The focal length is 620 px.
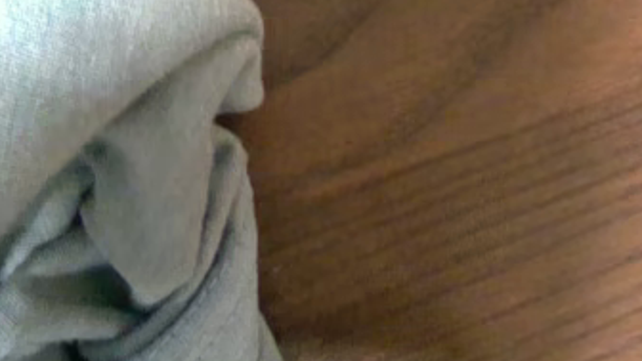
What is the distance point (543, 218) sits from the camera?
117 mm

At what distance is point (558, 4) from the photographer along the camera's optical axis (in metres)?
0.12

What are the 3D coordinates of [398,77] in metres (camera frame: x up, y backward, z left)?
(0.019, -0.118, -0.014)

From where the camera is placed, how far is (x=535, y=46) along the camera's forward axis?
0.12m

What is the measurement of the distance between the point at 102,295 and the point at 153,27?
0.134 ft

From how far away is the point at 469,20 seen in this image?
4.64 inches

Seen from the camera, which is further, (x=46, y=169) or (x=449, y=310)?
(x=449, y=310)

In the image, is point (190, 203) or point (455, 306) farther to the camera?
point (455, 306)

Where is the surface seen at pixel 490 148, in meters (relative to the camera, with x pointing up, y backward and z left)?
(0.006, -0.117, -0.030)

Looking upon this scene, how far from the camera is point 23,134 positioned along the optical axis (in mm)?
80

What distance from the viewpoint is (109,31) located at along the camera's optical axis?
0.264 feet

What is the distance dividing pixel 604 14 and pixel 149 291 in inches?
3.63

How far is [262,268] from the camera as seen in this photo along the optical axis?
0.12 metres

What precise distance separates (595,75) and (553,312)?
0.04m

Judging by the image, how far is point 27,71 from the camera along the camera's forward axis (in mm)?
79

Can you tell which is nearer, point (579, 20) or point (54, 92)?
point (54, 92)

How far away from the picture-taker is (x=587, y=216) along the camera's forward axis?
117mm

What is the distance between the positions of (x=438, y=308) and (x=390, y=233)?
17 mm

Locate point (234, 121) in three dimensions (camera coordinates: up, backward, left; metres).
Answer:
(0.011, -0.118, 0.017)

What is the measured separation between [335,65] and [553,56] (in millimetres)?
39
